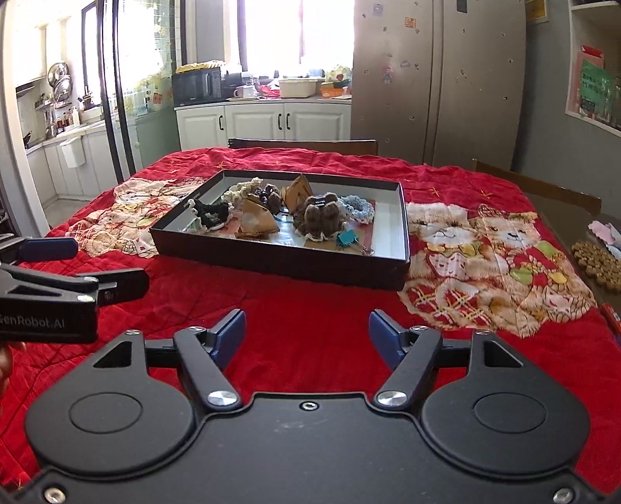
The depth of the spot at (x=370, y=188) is 46.6 centimetres.
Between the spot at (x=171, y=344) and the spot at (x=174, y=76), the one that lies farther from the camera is the spot at (x=174, y=76).
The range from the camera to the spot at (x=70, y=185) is 240.6 centimetres.
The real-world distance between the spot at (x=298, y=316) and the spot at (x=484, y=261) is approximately 25.3 centimetres.
